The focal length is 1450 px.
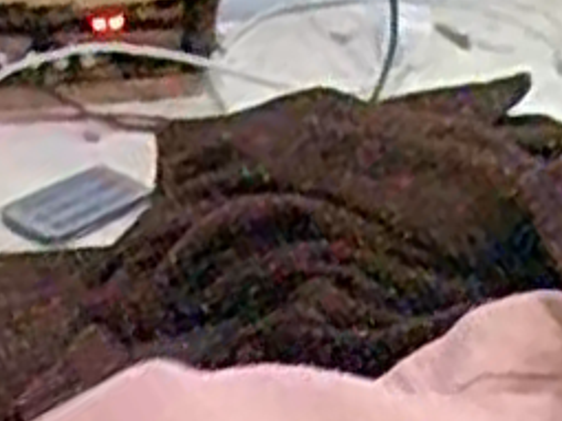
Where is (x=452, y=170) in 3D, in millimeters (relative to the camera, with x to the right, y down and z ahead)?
(67, -16, 588)

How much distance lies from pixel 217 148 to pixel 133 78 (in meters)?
0.285

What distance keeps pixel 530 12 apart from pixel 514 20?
0.101 ft

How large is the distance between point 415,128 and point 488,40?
19.66 inches

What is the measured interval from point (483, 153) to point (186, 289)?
132 mm

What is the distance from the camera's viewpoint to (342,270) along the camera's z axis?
23.21 inches

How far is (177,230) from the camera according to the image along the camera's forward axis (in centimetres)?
61.2

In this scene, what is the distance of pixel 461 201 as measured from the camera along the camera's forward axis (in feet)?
1.910

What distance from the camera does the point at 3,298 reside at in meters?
0.637

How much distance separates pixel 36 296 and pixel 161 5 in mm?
325

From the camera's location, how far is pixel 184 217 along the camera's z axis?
614 mm

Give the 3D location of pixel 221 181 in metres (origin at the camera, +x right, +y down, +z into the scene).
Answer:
(-0.025, -0.012, 0.610)

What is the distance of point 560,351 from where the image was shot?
0.429 metres

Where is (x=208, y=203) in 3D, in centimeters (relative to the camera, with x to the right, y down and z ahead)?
(-3.1, -0.3, 60.9)

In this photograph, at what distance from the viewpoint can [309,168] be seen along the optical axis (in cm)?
60.1

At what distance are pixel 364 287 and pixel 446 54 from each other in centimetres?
47.5

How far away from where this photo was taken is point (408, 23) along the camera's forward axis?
102.2cm

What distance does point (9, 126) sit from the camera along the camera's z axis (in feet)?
2.711
